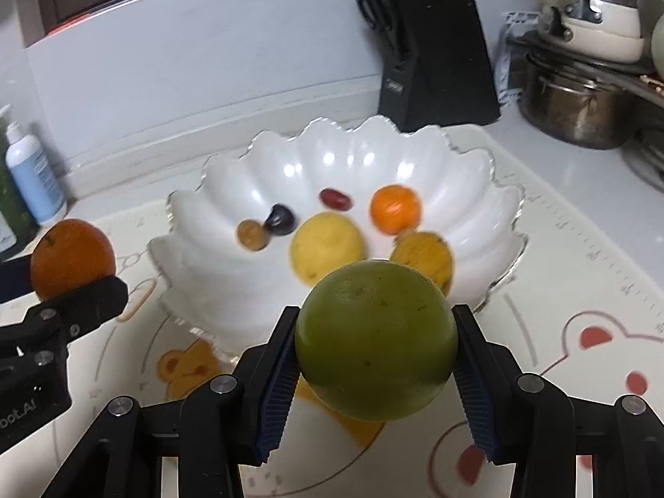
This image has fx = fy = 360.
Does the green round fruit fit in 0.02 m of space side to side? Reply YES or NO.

NO

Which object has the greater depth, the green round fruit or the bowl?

the bowl

